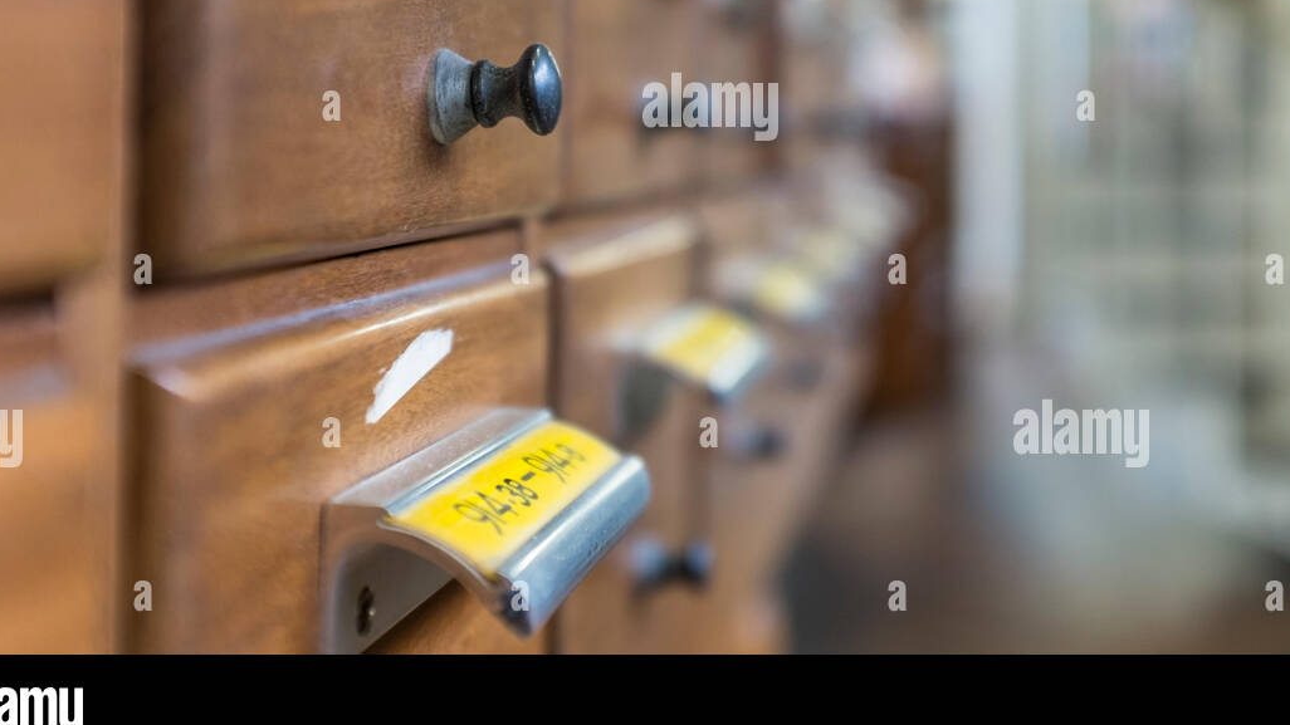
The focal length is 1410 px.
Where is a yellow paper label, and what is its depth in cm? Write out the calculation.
Position in the image: (508, 494)
Endpoints: (423, 537), (606, 444)
Span in the image = sqrt((606 - 423)**2 + (537 - 444)**2) = 205 px
True span ~ 4.2 cm
Distance = focal length * true span / span in the image = 1410 * 4.2 / 205 = 28.9 cm
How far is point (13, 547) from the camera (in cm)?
20.8
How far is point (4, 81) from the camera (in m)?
0.204
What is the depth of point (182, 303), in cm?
24.0
